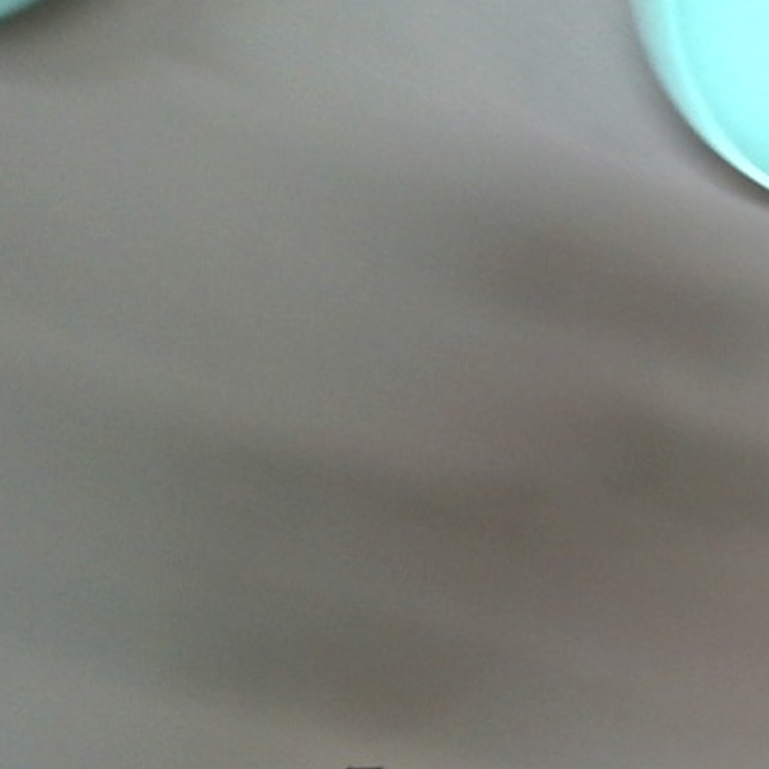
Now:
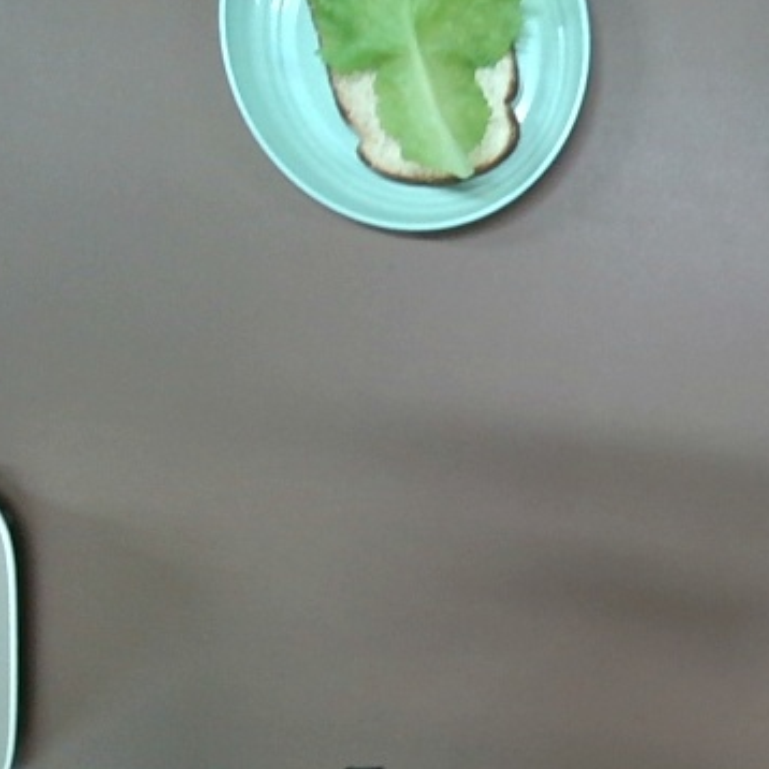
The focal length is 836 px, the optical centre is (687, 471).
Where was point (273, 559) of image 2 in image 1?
out of view
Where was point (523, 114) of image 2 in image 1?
out of view
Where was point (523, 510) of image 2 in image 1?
[109, 519]
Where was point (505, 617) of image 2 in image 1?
[91, 657]
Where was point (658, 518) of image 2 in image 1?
[317, 559]
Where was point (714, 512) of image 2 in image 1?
[401, 562]
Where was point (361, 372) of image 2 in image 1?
out of view
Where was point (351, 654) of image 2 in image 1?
out of view
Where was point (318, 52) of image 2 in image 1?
out of view
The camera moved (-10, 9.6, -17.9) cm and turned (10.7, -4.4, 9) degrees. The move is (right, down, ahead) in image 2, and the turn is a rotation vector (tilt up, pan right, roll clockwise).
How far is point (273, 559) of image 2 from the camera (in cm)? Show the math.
Match in image 1: out of view, so can't triangulate
Depth by eye ≈ 53.5 cm
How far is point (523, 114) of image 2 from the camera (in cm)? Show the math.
Match in image 1: out of view, so can't triangulate
Depth by eye ≈ 47.4 cm
